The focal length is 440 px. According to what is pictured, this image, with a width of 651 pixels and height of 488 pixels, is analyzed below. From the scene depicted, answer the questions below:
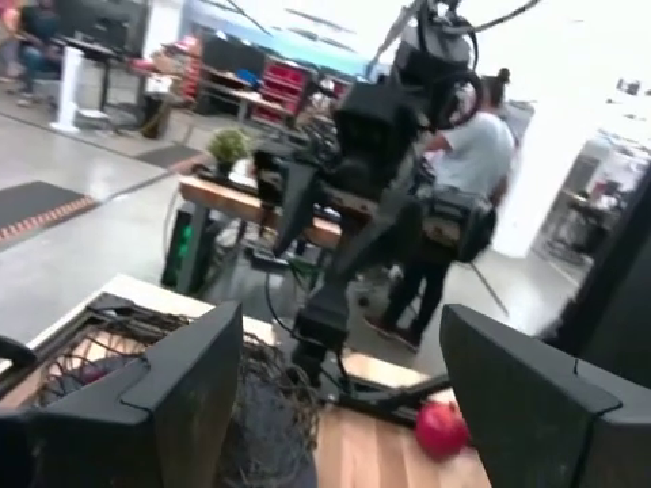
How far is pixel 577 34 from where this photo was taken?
15.112 feet

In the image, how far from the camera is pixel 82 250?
8.581 feet

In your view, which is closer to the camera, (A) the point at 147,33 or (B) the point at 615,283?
(B) the point at 615,283

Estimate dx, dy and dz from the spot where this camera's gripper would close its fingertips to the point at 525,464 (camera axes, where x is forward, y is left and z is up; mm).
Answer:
(-36, -27, -17)

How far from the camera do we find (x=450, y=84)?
37.5 centimetres

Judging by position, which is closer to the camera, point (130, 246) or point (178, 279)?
point (178, 279)

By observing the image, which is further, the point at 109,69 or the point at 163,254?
the point at 109,69

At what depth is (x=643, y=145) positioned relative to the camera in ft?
15.715

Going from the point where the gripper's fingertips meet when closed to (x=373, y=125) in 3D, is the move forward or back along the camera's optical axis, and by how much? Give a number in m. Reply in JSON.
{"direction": "forward", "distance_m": 0.247}

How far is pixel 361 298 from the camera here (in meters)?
2.985

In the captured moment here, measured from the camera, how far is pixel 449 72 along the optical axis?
1.212 ft

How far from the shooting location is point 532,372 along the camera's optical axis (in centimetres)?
7.1

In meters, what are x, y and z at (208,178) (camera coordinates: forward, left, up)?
(1.776, 0.479, 0.268)

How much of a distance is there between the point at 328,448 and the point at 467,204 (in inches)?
16.96

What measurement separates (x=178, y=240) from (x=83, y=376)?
1794mm

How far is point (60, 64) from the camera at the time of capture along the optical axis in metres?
5.047

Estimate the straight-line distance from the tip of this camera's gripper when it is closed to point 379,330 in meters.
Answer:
2.791

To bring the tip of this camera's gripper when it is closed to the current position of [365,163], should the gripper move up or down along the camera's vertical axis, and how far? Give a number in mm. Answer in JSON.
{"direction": "up", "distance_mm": 89}

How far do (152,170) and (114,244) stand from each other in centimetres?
190.5

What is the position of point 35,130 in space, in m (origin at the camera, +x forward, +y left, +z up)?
(4.431, 3.010, 1.178)

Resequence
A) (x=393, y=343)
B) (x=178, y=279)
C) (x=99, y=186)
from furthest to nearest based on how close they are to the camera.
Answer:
(x=99, y=186)
(x=393, y=343)
(x=178, y=279)

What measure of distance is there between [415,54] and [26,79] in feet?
20.840

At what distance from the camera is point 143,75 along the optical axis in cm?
534.6

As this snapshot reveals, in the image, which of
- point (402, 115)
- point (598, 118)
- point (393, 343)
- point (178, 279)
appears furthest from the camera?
point (598, 118)

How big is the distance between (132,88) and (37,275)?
155.57 inches

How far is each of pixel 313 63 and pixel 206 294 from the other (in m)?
3.820

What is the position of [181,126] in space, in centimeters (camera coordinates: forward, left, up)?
(576.3, 191.8, 155.7)
